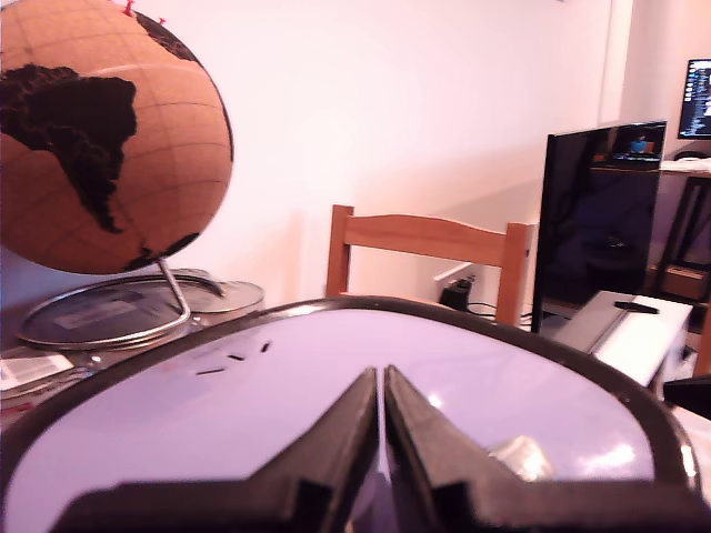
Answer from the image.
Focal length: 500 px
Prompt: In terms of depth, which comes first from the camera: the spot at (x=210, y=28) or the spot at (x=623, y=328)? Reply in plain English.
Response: That's the spot at (x=210, y=28).

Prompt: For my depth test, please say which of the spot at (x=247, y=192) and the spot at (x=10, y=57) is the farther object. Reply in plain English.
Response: the spot at (x=247, y=192)

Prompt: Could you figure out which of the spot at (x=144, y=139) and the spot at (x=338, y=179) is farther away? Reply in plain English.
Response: The farther one is the spot at (x=338, y=179).

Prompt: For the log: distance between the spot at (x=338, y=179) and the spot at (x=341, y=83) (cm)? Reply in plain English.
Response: Around 17.9 cm.

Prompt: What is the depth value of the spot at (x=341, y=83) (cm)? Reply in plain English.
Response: Its depth is about 95.7 cm.

